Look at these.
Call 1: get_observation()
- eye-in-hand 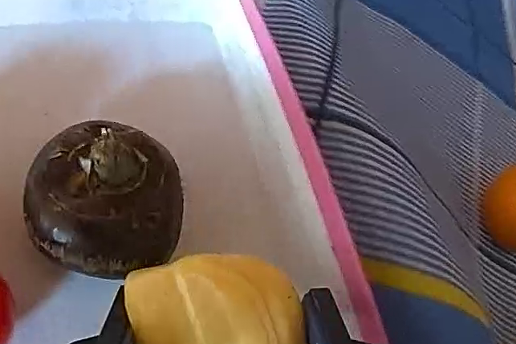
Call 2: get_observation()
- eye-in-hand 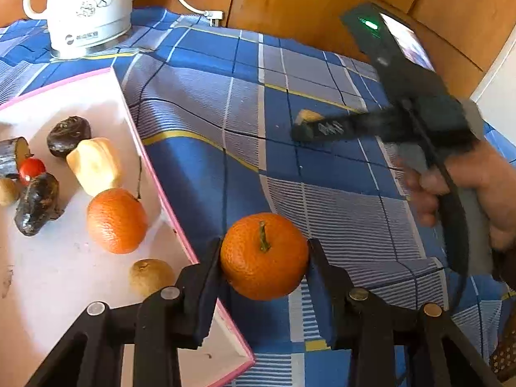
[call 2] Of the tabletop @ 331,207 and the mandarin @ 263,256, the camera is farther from the tabletop.
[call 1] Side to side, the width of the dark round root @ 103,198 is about 4.2 centimetres.
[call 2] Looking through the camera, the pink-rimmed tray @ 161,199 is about 15.3 centimetres away.
